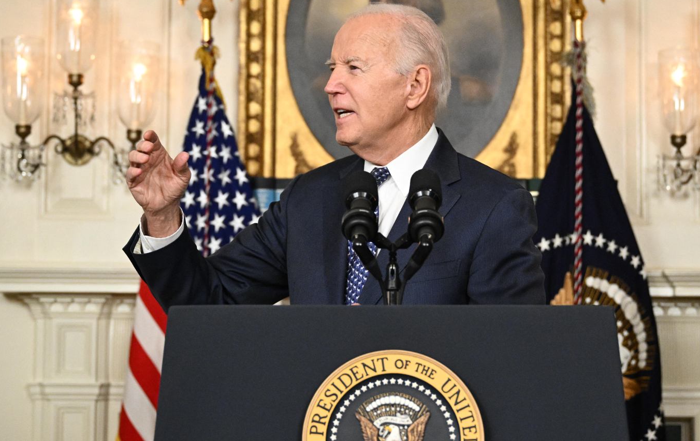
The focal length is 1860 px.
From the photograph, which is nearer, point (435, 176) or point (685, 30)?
point (435, 176)

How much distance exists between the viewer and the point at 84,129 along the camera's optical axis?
9520 mm

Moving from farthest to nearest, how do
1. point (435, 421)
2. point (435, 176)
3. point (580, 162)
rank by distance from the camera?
point (580, 162) > point (435, 176) > point (435, 421)

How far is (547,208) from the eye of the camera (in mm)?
9104

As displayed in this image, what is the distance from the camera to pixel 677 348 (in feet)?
31.4

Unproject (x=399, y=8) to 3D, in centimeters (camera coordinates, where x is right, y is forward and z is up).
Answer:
(12, 457, 52)

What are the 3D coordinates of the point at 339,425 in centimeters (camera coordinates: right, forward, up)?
(-1, 244, -27)

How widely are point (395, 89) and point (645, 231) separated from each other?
17.5ft

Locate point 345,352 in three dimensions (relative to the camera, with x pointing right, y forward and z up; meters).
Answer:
(-0.01, 2.51, -0.18)

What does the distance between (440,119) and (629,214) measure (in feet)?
3.57

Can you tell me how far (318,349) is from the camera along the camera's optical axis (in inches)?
99.6

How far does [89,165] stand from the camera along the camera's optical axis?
955 centimetres

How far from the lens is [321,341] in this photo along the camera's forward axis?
8.32ft

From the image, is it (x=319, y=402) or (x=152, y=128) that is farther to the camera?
(x=152, y=128)

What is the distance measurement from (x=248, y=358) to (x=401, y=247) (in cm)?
55

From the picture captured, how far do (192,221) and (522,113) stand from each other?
184 cm

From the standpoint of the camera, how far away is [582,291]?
9010mm

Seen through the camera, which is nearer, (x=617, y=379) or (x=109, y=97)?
(x=617, y=379)

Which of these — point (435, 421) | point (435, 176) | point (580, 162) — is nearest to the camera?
point (435, 421)

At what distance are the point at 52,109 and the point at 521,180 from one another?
2.44 metres

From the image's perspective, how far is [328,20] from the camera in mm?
9664

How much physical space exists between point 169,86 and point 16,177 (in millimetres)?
911

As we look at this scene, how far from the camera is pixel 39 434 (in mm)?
9387
